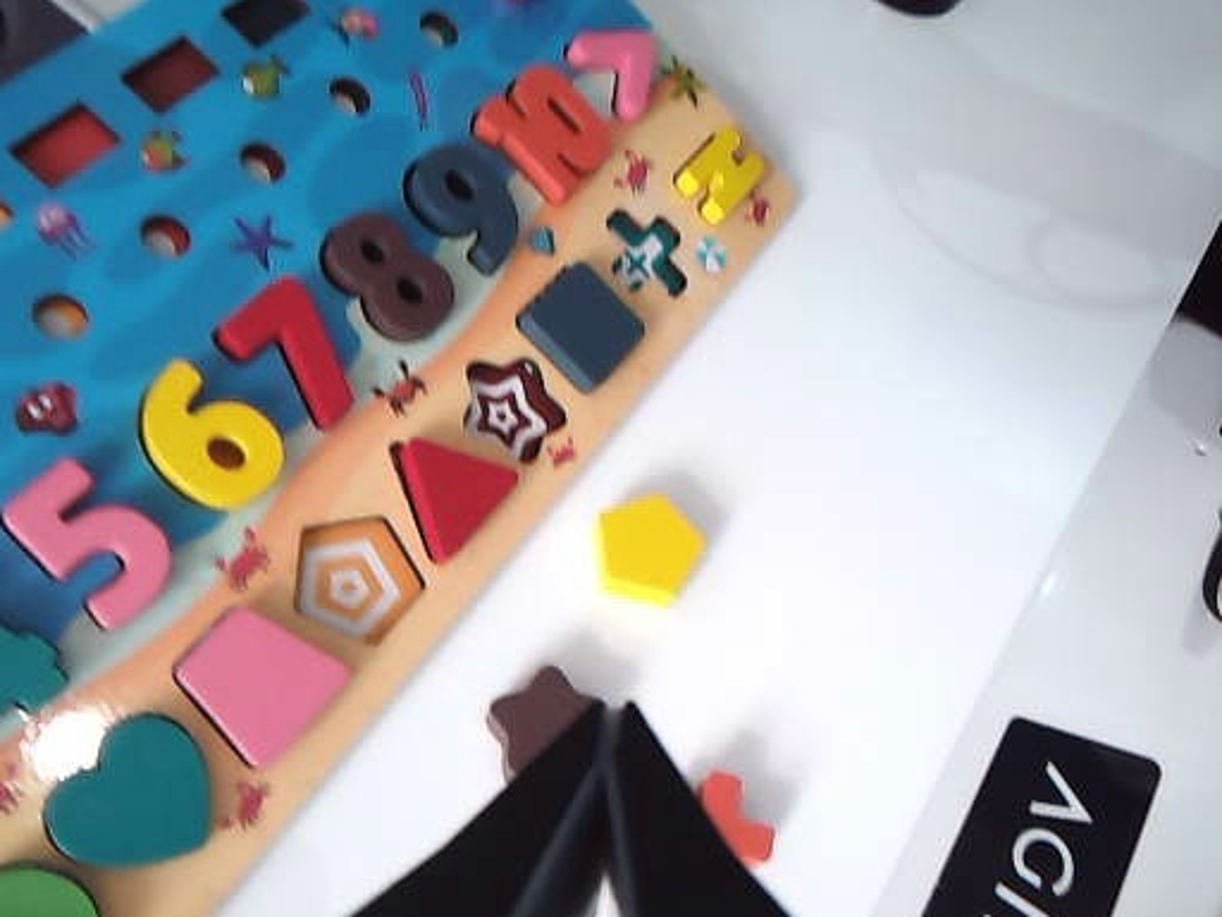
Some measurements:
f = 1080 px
With left and right reversed by mistake, which of the star-shaped cut-out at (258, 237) or the red triangle would be picked as 'the one on the right'?
1: the red triangle
2: the star-shaped cut-out

2

In this photo, which edge of the star-shaped cut-out faces toward the red triangle: left or right?
1: right
2: left

1

Which is safer from a crop that removes the bottom part of the photo, the star-shaped cut-out or the pink square?
1: the star-shaped cut-out
2: the pink square

1

Which of the star-shaped cut-out or the red triangle has the larger y coordinate if y increases downward in the image?
1: the star-shaped cut-out
2: the red triangle

2

